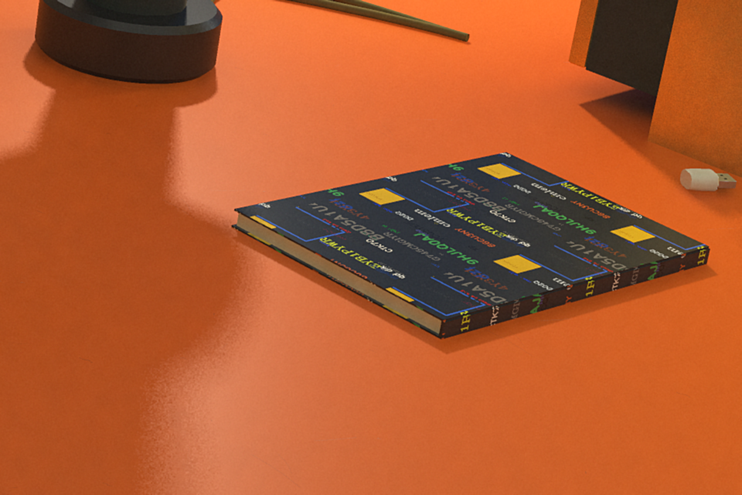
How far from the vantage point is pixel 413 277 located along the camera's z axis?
118.1cm

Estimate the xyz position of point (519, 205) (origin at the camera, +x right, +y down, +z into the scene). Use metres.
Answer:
(0.079, -0.022, 1.298)

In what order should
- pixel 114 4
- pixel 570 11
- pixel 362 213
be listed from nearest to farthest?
pixel 362 213
pixel 114 4
pixel 570 11

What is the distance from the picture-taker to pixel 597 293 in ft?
4.020

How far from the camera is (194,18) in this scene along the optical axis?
4.669 feet

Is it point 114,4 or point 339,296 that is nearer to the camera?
point 339,296

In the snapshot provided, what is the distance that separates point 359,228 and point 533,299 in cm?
10.1

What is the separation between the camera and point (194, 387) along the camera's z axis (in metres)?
1.050

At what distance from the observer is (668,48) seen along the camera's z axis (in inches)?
56.94

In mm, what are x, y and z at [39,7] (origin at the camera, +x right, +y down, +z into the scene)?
(-193, -140, 1428)

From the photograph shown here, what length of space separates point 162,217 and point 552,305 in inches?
7.83

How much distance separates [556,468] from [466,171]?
327mm

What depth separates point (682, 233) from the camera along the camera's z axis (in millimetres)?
1330

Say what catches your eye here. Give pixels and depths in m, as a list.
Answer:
- USB stick (706, 179): 1.394 m

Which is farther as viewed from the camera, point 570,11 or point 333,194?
point 570,11

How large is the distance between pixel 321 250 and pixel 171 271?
7.7 centimetres

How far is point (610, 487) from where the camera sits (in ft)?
3.375

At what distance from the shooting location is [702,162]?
1.447m
